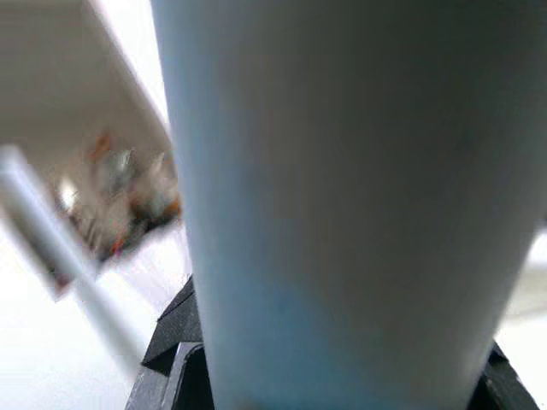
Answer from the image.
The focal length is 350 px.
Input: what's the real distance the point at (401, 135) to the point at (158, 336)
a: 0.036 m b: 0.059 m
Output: b
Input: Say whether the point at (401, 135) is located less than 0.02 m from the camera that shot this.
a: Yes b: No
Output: b
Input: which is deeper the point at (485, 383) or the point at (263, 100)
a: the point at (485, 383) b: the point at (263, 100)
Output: a
